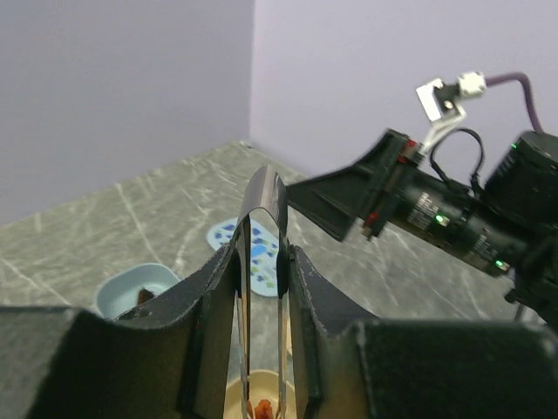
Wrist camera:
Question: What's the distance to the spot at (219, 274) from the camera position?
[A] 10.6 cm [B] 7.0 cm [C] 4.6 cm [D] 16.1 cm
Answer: [A] 10.6 cm

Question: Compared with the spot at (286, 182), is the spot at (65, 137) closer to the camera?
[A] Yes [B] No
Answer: [A] Yes

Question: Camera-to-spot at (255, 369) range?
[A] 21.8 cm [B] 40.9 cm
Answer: [B] 40.9 cm

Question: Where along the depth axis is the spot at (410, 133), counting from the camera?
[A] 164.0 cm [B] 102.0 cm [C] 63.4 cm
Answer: [C] 63.4 cm

